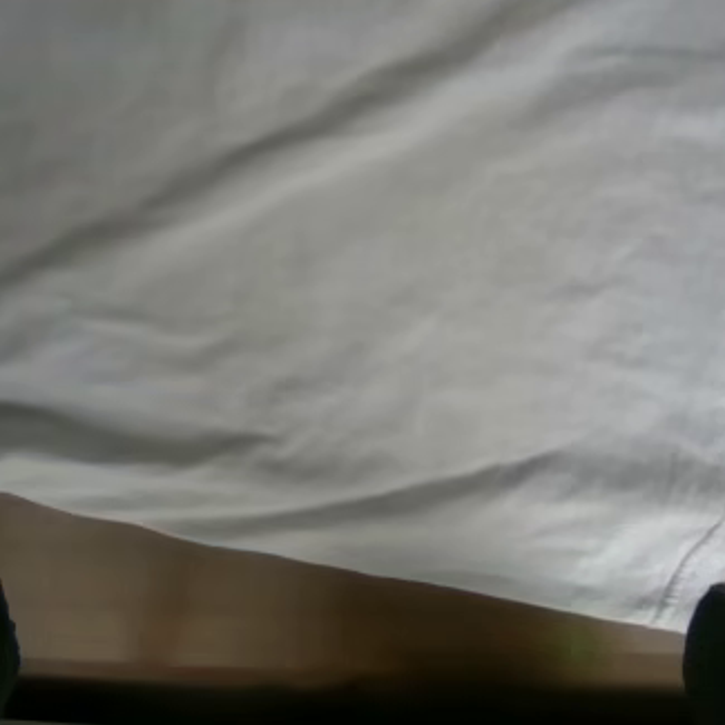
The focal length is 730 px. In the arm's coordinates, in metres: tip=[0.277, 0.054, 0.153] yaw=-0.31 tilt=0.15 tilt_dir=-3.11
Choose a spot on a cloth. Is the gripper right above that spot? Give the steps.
Cloth: pixel (349, 262)
Where the gripper would land: (425, 230)
Error right in the image ~ -0.025 m
Error up in the image ~ -0.012 m
Image right, in the arm's axes = (cos(yaw), sin(yaw)) = (cos(-0.31), sin(-0.31)) = (0.952, -0.305)
Image up, in the arm's axes = (-sin(yaw), cos(yaw)) = (0.305, 0.952)
Move = error right * image right + error up * image up = -0.025 * (0.952, -0.305) + (-0.012) * (0.305, 0.952) = (-0.027, -0.004) m
Goal = tip + move = (0.277, 0.054) + (-0.027, -0.004) = (0.250, 0.050) m
Distance to move = sqrt((-0.027)**2 + (-0.004)**2) = 0.027 m
Lined up (within 0.02 m)? 0.027 >= 0.02, so no
